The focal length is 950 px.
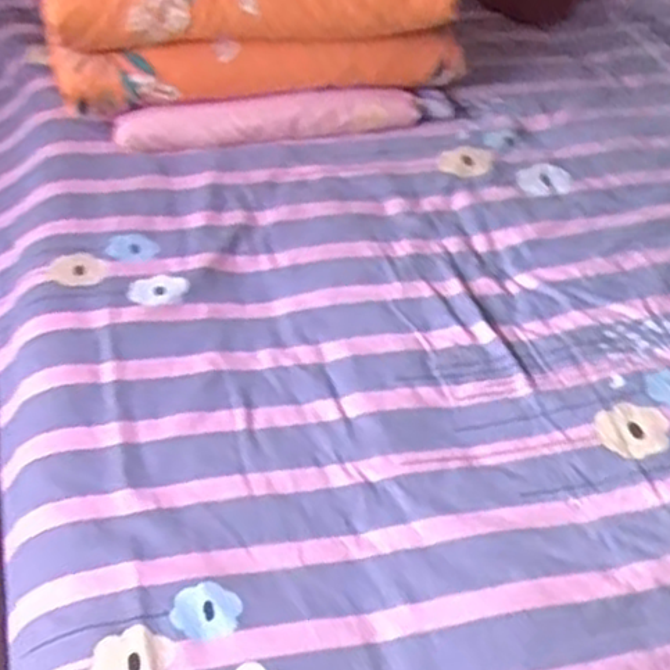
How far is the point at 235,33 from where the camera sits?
1338mm

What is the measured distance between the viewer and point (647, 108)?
5.182ft

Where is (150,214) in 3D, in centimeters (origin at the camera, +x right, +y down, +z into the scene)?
(-25.5, -16.7, 132.8)

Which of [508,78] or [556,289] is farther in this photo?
[508,78]

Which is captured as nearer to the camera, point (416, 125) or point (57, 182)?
point (57, 182)

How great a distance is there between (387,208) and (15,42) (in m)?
0.680

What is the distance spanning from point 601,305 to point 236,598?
0.624 m

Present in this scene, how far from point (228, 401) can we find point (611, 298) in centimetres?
52.5

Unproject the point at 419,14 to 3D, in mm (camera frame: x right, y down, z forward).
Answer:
(125, -473, 1412)

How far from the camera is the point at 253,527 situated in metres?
0.977

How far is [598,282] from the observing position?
1275 mm

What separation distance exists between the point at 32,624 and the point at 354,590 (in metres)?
0.313

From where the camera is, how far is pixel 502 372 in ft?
3.797

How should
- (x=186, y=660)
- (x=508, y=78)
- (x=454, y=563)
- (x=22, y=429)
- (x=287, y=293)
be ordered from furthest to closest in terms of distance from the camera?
(x=508, y=78) → (x=287, y=293) → (x=22, y=429) → (x=454, y=563) → (x=186, y=660)

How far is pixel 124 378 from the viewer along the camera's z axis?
1125mm

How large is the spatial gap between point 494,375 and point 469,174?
15.19 inches

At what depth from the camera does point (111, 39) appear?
129.0 cm

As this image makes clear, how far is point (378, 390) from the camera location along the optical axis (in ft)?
3.739

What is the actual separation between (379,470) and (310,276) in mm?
321

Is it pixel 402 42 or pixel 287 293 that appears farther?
pixel 402 42

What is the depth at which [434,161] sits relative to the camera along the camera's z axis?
1446 mm

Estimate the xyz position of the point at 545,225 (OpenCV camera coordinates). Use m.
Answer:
(0.303, -0.157, 1.362)

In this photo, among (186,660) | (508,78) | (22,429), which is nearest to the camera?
(186,660)
